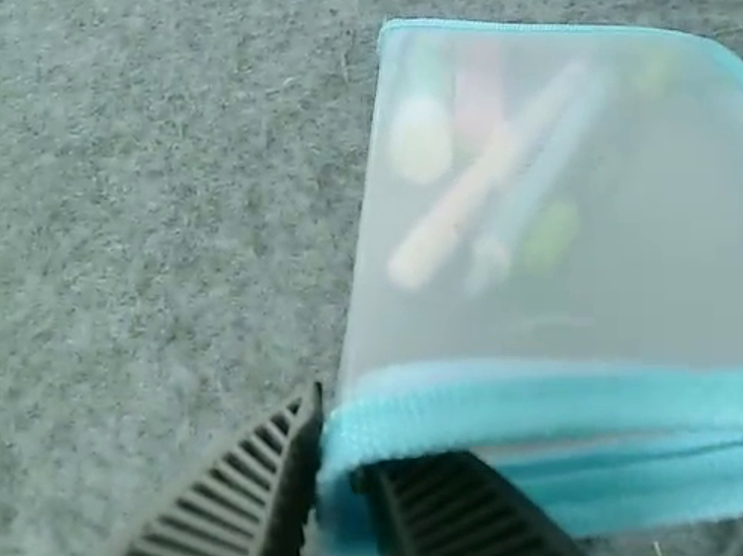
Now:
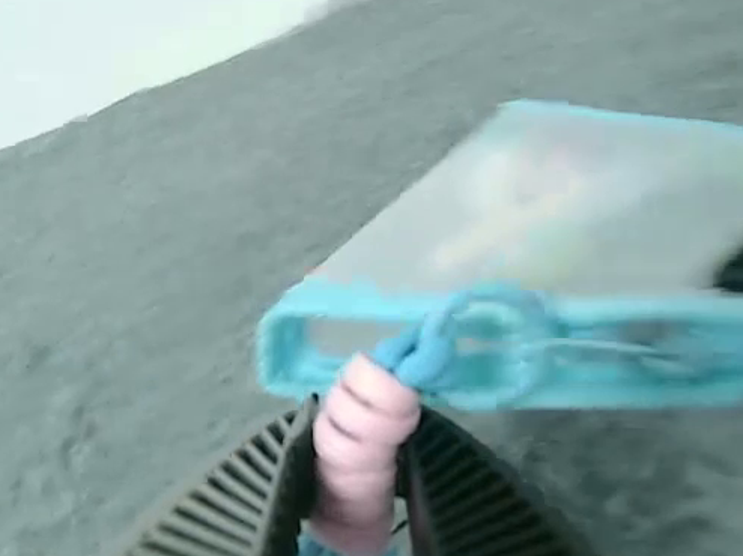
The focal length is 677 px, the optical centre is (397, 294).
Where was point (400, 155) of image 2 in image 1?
[272, 66]
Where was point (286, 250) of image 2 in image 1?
[121, 175]
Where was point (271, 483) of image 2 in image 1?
on the gripper
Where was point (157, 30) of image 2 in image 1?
out of view
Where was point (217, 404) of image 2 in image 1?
[21, 370]
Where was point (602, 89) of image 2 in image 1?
[514, 10]
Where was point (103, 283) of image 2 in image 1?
out of view
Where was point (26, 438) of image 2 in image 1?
out of view
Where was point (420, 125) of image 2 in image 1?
[298, 30]
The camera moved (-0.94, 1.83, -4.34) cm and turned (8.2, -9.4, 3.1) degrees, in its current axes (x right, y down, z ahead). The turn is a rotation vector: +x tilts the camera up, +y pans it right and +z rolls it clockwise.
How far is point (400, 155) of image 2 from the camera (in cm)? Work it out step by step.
Match in image 1: (272, 66)
Lens distortion: small
With the camera's turn undone = (272, 66) rotated by (-8.2, 9.4, -3.1) degrees = (378, 176)
Disparity in x = 378 - 400 = -22 px
Pixels from centre = 378 - 397 = -19 px
Depth = (focal length · move right - pixels from centre · move ahead) / disparity = (677 · (-0.94) - (-19) · (-4.34)) / (-22) = (-636.38 - 82.46) / (-22) = -718.84 / (-22) = 32.7 cm
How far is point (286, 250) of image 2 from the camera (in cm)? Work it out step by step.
Match in image 1: (121, 175)
Lens distortion: small
With the camera's turn undone = (121, 175) rotated by (-8.2, 9.4, -3.1) degrees = (243, 288)
Disparity in x = 243 - 286 = -43 px
Pixels from centre = 243 - 397 = -154 px
Depth = (focal length · move right - pixels from centre · move ahead) / disparity = (677 · (-0.94) - (-154) · (-4.34)) / (-43) = (-636.38 - 668.36) / (-43) = -1304.74 / (-43) = 30.3 cm
